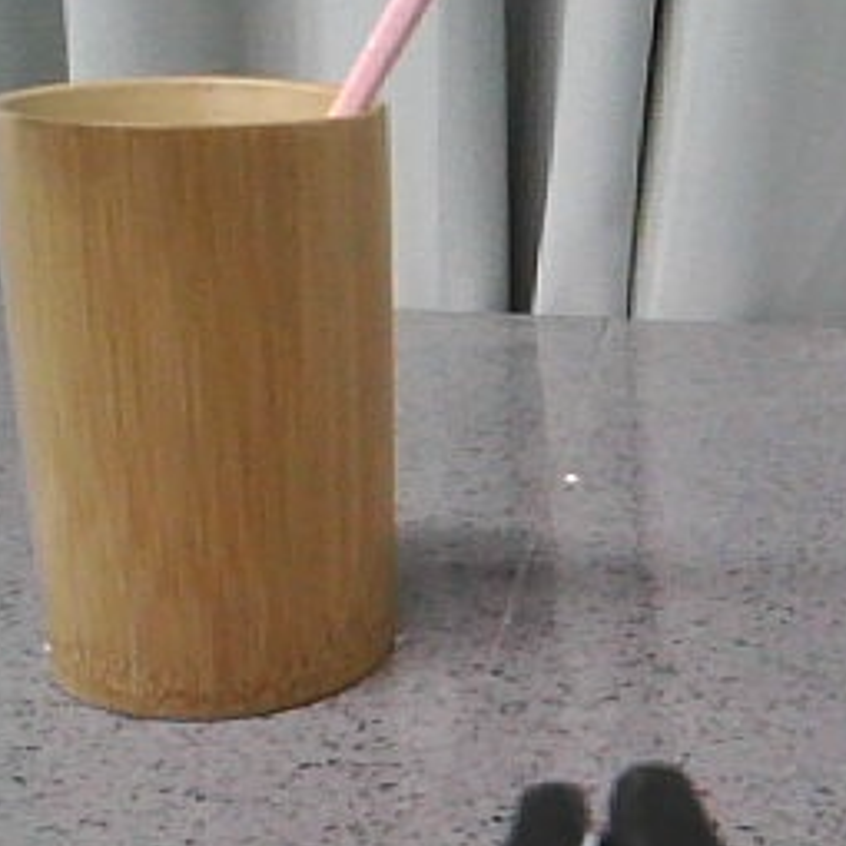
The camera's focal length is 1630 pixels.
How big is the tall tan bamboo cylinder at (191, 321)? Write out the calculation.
Physical size: about 14.7 cm
Edges: (184, 79), (203, 716)
Size in pixels = sqrt((203 - 184)^2 + (716 - 79)^2) = 637 px
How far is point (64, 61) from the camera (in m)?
0.715
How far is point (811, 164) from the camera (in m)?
0.690
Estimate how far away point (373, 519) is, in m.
0.367
